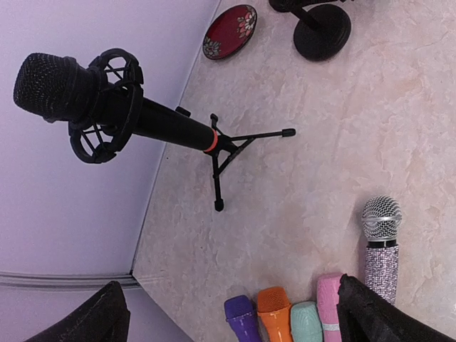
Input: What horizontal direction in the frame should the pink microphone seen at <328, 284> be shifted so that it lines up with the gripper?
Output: Left
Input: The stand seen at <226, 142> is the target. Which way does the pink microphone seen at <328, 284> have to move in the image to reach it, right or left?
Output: Left
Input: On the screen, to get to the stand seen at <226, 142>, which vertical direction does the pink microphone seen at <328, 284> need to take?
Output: Up
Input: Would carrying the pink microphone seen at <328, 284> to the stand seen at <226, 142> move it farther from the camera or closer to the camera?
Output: Farther
